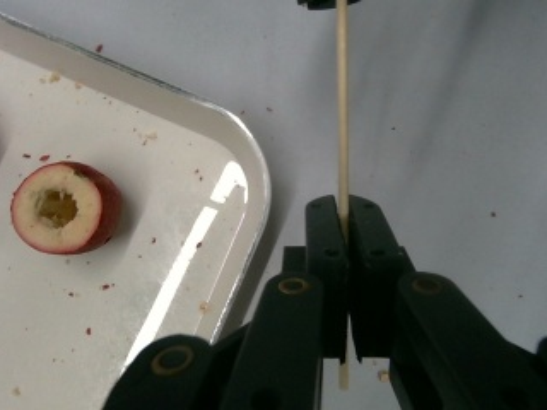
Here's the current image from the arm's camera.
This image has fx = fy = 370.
A string stretched from the point at (385, 366) to the point at (173, 308) would measure seventy-six millimetres.
A string stretched from the point at (402, 192) to the point at (214, 79) would measure seventy-nine millimetres.
A string stretched from the point at (282, 210) to the point at (286, 181) would measure ten millimetres.
